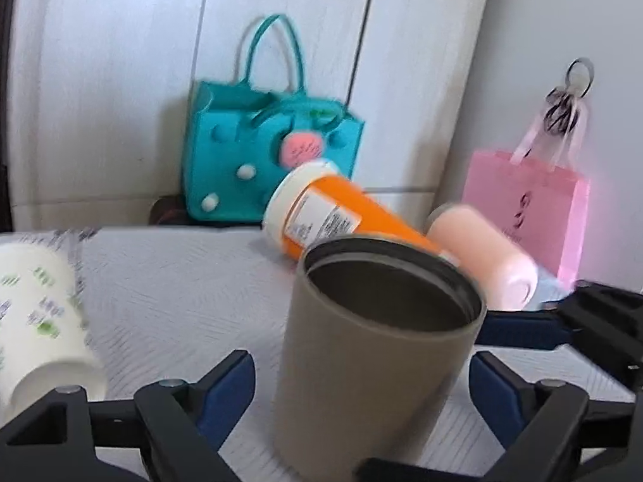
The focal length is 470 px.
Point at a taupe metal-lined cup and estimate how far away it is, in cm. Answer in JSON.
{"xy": [371, 358], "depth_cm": 15.3}
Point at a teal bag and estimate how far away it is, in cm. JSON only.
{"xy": [269, 156], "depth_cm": 75.1}
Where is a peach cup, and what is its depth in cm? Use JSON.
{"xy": [484, 256], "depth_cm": 37.1}
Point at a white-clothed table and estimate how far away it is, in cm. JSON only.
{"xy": [173, 314], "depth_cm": 28.6}
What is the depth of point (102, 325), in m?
0.256
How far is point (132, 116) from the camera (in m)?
0.775
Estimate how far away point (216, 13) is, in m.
0.767
